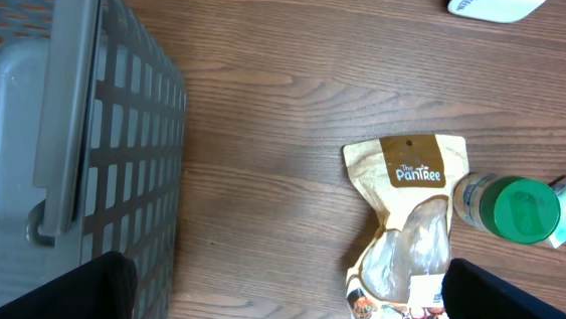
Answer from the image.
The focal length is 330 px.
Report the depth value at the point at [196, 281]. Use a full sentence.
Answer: Measured from the camera, the point at [196, 281] is 41.5cm away.
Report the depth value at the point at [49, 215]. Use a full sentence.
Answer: Measured from the camera, the point at [49, 215] is 13.2cm away.
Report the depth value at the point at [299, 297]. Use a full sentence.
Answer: Measured from the camera, the point at [299, 297] is 41.2cm away.
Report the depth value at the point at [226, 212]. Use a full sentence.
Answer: Measured from the camera, the point at [226, 212] is 41.1cm away.
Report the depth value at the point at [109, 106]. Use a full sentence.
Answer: Measured from the camera, the point at [109, 106] is 17.7cm away.
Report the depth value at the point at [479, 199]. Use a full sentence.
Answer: Measured from the camera, the point at [479, 199] is 33.8cm away.
